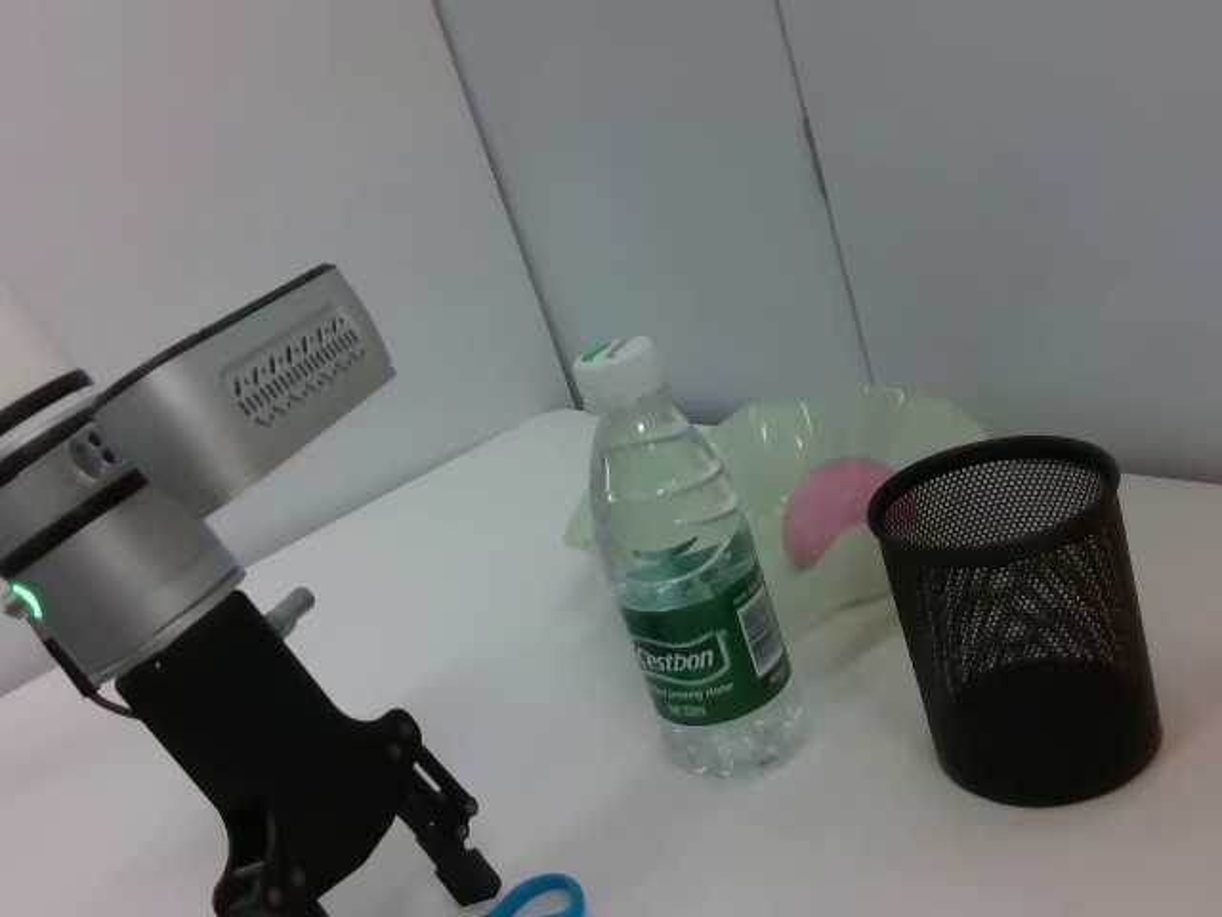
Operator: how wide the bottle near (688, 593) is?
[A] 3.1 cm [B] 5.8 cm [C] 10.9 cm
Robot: B
